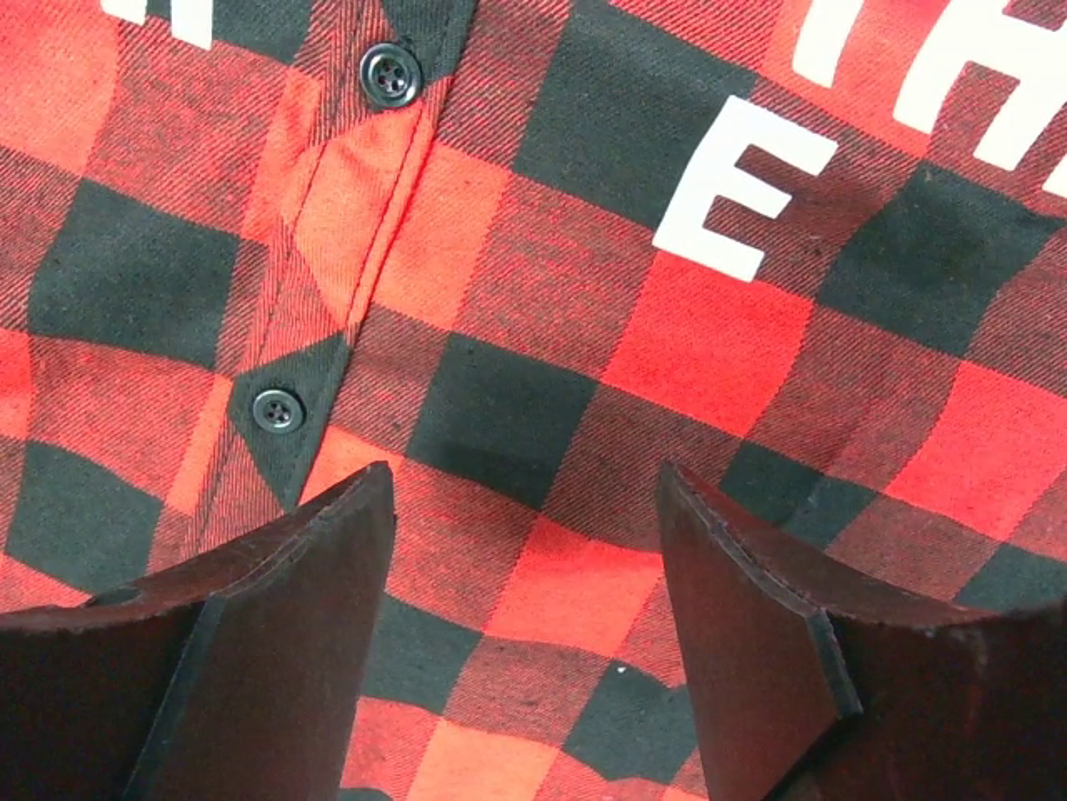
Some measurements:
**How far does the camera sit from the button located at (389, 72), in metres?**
about 0.135 m

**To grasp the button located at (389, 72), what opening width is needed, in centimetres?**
about 1.3 cm

